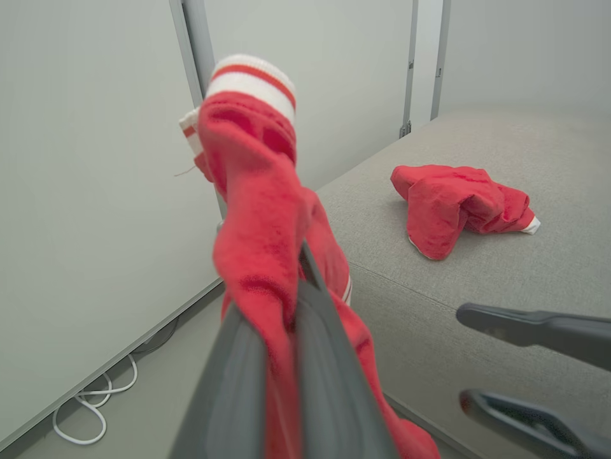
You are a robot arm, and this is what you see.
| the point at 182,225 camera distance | 75.1 cm |
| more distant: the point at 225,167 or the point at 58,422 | the point at 58,422 |
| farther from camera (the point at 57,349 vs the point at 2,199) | the point at 57,349 |
